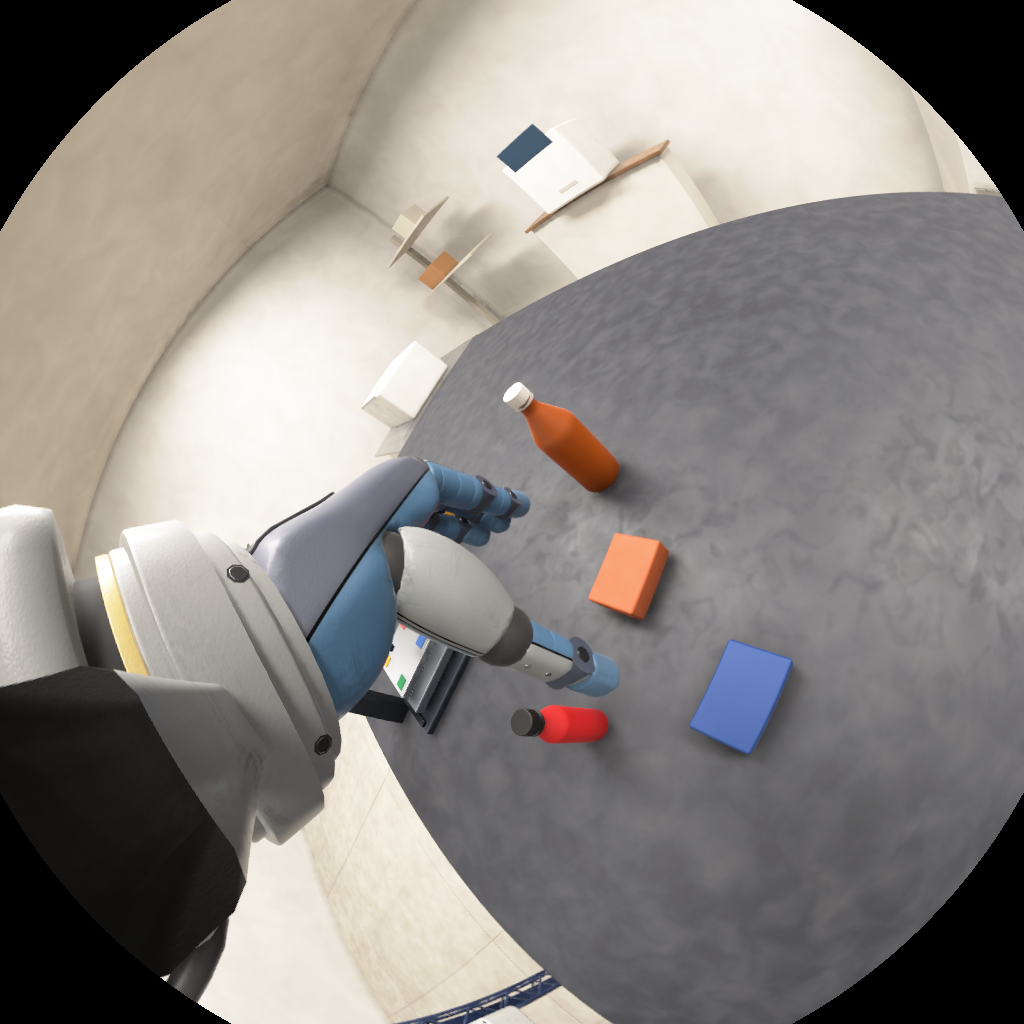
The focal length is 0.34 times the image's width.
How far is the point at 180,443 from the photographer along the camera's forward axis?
2.238 m

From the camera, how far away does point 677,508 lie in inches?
14.38

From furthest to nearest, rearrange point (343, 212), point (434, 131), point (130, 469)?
point (343, 212) > point (130, 469) > point (434, 131)

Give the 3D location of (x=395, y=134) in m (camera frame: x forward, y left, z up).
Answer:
(1.797, 1.102, 3.571)

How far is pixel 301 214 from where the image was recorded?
2453 millimetres

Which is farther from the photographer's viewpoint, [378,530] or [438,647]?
[438,647]

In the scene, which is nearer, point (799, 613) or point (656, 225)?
point (799, 613)

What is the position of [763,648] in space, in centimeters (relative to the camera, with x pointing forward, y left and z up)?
(23.0, -21.4, -11.6)

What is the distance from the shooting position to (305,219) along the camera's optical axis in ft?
8.205

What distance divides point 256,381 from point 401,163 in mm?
2659

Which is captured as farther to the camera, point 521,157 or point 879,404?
point 521,157

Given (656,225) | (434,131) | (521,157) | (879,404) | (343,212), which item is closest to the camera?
(879,404)

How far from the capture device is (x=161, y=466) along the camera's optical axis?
2133 mm

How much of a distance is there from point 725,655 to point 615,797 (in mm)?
173

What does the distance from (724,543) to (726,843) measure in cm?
28.4

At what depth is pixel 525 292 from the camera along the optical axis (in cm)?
356.3

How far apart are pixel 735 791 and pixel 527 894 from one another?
0.260m

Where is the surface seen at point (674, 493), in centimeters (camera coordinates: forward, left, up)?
(37.7, -18.8, 2.1)

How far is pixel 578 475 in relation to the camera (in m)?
0.441

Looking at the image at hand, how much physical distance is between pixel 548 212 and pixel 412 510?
254.7 centimetres

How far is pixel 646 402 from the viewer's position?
0.479 m

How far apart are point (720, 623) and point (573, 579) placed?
7.67 inches

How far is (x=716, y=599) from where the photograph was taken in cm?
28.6
